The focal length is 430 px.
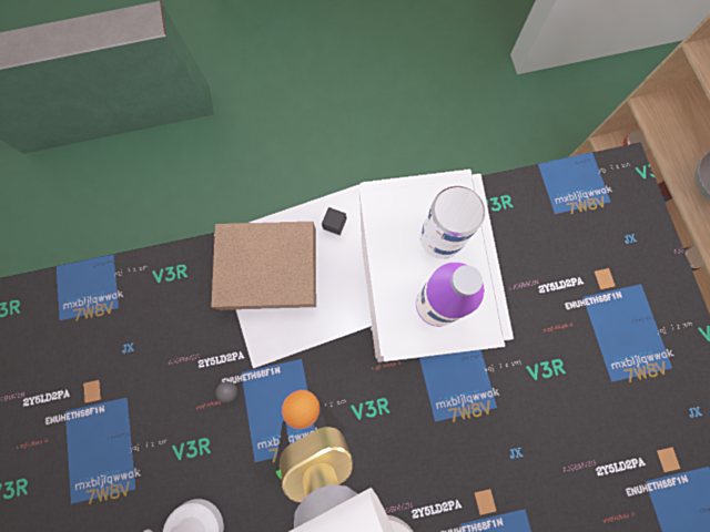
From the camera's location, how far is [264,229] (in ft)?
3.05

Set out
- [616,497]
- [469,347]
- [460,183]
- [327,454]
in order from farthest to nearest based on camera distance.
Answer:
1. [616,497]
2. [460,183]
3. [469,347]
4. [327,454]

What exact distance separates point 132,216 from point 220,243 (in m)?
1.12

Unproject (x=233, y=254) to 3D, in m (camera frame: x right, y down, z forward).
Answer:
(-0.257, -0.025, 0.920)

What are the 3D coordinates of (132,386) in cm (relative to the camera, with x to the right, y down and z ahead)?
(-47.0, 25.4, 91.8)

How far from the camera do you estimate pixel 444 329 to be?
0.62 metres

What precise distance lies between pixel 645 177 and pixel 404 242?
0.70 meters

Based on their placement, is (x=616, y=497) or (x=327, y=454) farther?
(x=616, y=497)

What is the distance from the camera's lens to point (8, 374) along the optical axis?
3.052 ft

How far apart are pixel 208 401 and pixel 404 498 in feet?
1.46

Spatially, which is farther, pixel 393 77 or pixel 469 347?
pixel 393 77

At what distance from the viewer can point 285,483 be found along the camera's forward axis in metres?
0.56

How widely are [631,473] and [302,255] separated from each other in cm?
79.0

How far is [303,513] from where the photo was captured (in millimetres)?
475

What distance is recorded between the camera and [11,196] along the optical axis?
1.86 metres

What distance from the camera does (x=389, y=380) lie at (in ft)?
2.98

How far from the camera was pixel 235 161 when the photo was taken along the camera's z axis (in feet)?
6.14

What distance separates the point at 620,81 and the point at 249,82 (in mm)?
1645

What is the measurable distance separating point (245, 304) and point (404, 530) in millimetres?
531

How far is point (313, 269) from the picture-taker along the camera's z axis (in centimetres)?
90.9

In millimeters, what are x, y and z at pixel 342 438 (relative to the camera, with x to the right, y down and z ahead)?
(-18, 240, 603)

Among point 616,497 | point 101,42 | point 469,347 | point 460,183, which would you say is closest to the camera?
point 469,347
